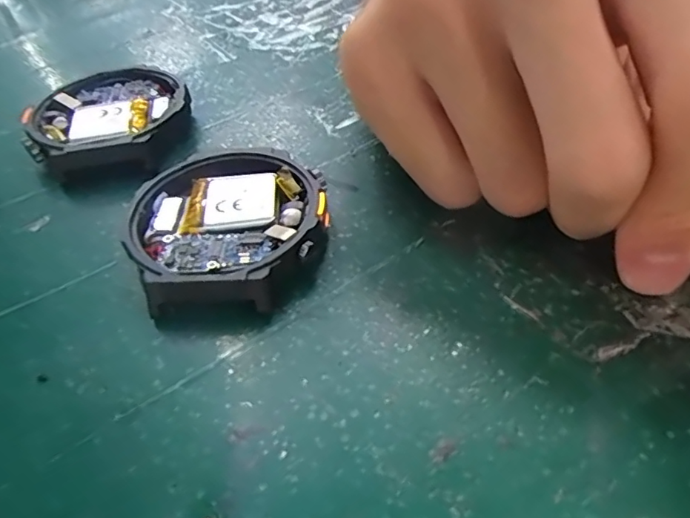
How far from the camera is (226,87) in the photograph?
0.199 metres

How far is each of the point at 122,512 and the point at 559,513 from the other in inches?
2.99

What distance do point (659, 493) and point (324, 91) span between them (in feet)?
0.508

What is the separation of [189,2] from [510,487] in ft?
0.830

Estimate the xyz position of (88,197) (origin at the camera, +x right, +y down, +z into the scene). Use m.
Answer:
(-0.075, -0.018, 0.160)

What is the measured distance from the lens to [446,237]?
0.446ft

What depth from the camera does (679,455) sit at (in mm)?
92

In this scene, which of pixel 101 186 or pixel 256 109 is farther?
pixel 256 109

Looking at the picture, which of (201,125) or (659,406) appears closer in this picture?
(659,406)

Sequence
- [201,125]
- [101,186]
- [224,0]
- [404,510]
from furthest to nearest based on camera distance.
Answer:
[224,0] → [201,125] → [101,186] → [404,510]

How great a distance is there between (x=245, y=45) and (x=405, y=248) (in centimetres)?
13.3

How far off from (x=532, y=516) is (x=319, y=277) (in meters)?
0.069

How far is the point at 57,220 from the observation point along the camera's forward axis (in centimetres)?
15.3

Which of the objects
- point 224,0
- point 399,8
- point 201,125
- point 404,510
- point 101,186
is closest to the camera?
point 404,510

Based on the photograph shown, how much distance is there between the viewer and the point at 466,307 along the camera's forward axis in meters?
0.119

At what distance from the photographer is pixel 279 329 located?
0.395ft

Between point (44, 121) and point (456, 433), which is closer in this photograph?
point (456, 433)

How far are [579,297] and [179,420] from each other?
90mm

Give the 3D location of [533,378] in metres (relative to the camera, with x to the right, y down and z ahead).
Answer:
(0.039, 0.024, 0.106)

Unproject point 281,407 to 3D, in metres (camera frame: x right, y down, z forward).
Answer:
(-0.013, 0.030, 0.107)

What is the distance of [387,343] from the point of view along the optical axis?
11.5cm

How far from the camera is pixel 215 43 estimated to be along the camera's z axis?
0.734 ft

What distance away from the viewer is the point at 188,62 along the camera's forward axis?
21.5cm
